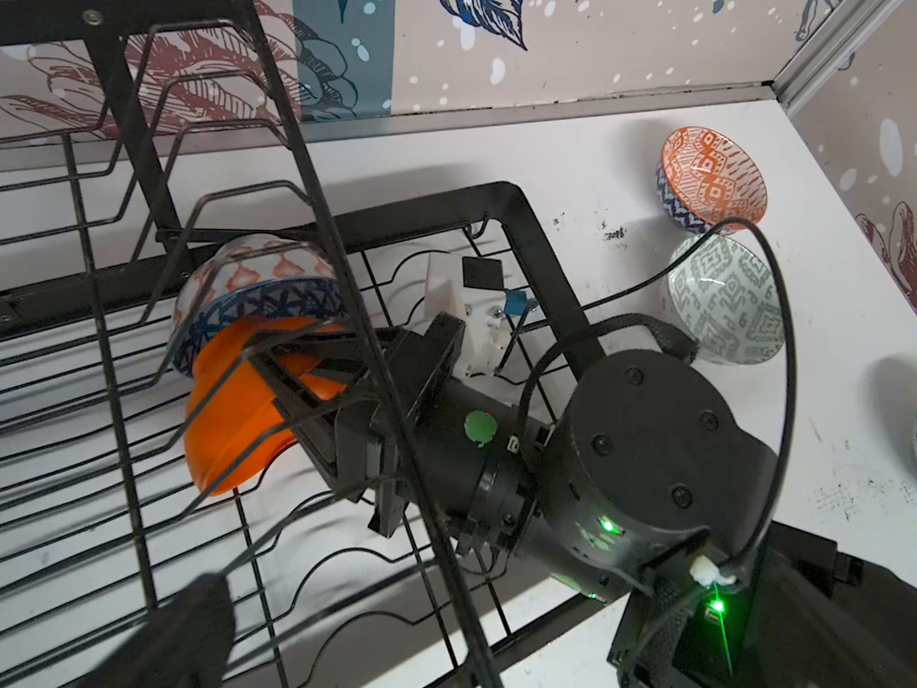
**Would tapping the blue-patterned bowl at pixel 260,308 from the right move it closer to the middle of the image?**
No.

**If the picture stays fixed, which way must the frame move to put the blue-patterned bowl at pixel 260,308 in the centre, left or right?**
Left.

